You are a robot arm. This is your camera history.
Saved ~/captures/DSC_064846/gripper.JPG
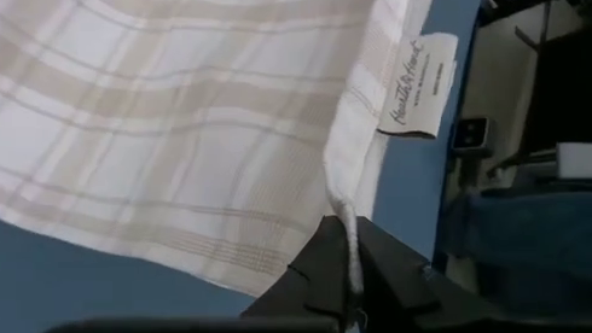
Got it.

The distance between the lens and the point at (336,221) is 0.10 m.
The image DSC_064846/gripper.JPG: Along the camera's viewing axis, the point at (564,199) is 0.82 m out.
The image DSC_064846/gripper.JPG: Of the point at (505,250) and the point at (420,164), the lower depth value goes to the point at (420,164).
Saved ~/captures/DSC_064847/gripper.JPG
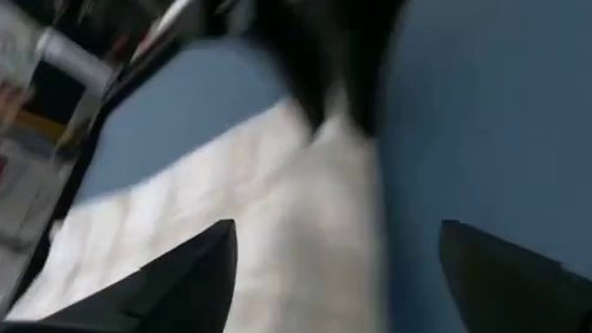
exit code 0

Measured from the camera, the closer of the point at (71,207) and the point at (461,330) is the point at (461,330).
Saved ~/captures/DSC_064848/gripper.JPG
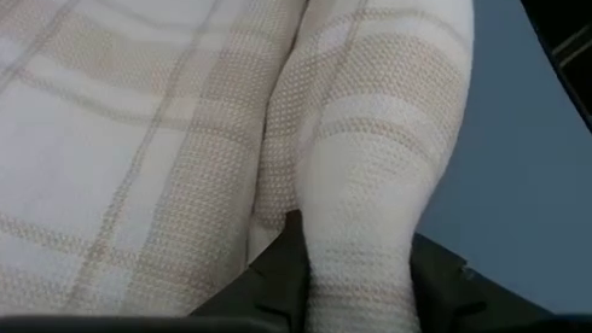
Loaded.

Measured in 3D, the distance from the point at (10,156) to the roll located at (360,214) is 0.09 m.
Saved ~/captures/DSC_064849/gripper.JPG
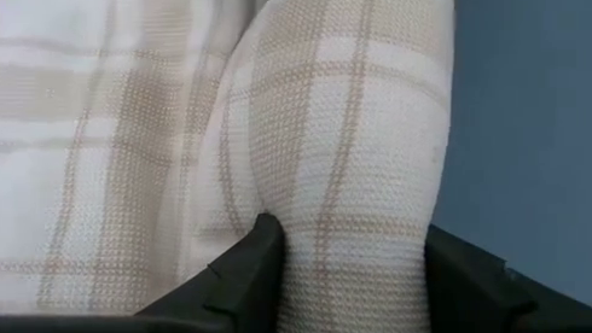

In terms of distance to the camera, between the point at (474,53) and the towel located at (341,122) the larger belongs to the point at (474,53).
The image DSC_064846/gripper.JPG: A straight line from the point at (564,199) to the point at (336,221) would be 0.93 m long.
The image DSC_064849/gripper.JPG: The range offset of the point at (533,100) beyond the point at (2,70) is 0.06 m.
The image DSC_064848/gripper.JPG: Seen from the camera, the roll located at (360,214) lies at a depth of 0.08 m.
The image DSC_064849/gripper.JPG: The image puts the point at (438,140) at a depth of 0.09 m.
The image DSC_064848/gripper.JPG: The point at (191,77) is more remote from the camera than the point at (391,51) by 0.03 m.
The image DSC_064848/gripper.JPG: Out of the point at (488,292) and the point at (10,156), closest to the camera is the point at (488,292).
